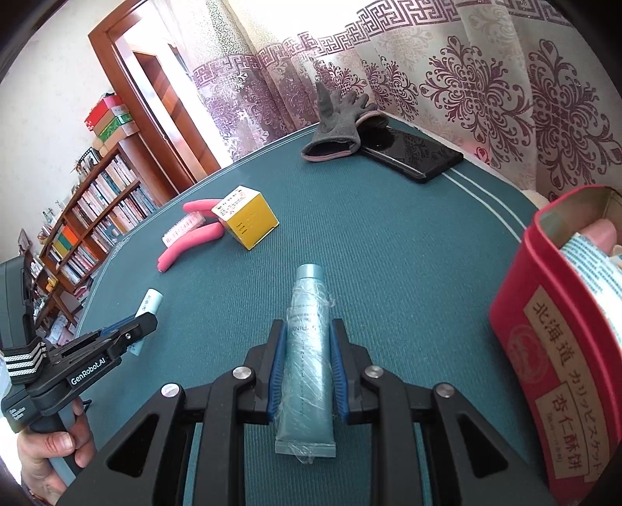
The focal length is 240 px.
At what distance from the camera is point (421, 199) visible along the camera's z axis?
0.640 ft

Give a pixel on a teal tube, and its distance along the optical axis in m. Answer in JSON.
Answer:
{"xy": [307, 350], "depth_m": 0.108}

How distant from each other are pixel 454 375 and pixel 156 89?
114.20 inches

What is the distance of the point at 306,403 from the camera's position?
0.303 feet

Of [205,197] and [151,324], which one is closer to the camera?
[151,324]

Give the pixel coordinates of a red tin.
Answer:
(552, 350)

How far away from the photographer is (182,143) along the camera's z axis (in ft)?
4.360

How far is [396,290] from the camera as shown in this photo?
150 mm

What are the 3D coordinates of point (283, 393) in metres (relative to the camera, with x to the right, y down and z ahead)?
(-0.011, 0.057, 0.096)

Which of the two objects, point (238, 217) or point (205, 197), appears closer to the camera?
point (238, 217)

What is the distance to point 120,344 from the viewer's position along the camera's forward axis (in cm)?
13.4

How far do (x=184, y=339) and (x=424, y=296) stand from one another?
0.677 feet

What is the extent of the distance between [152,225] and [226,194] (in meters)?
0.242

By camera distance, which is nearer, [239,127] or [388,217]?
[388,217]

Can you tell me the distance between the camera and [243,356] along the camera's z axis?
161mm

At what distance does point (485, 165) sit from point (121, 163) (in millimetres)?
1638

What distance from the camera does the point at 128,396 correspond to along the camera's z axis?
0.574 feet

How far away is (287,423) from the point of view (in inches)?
3.56

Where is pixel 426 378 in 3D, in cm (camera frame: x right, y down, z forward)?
(6.4, 6.0, 10.6)
